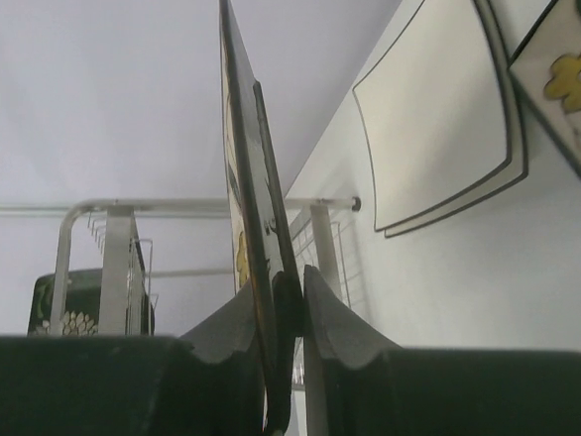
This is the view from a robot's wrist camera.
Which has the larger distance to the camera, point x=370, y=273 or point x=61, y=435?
Point x=370, y=273
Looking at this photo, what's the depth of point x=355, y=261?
About 62.2 cm
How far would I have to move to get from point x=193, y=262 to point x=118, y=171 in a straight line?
About 31.5 cm
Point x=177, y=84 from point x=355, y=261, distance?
About 40.5 cm
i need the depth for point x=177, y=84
About 62.9 cm
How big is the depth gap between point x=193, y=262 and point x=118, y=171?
About 18.8 cm
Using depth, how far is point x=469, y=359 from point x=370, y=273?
About 55.7 cm
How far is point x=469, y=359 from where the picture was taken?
About 3.3 cm
